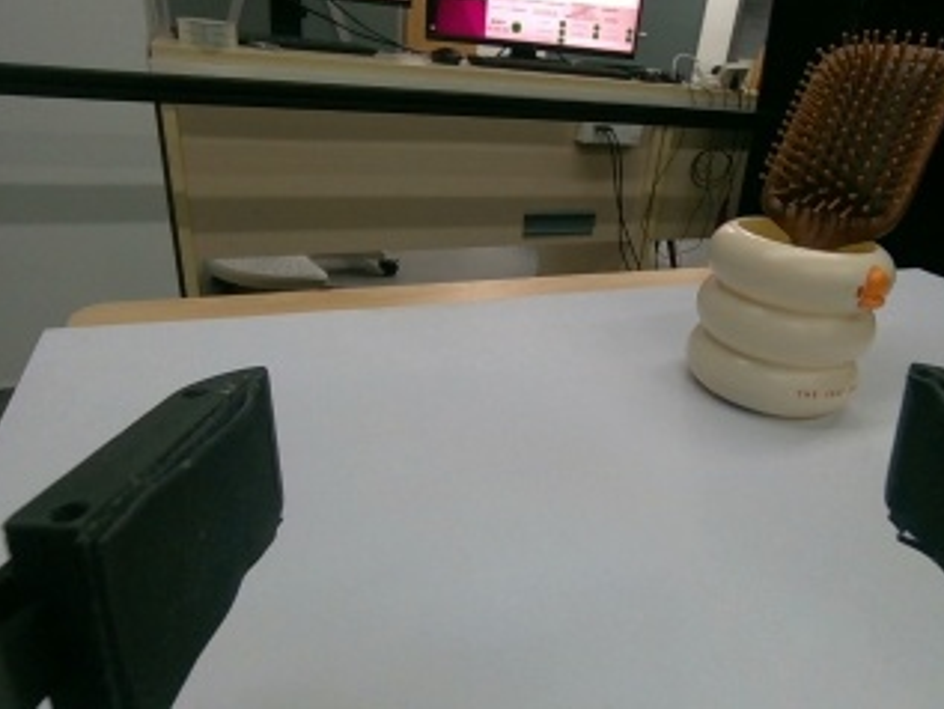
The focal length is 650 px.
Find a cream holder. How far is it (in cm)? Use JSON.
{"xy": [790, 299], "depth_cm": 34.1}
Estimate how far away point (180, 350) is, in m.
0.38
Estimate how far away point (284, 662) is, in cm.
20.2
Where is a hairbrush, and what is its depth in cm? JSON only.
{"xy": [874, 99], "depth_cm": 36.0}
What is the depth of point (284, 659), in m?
0.20
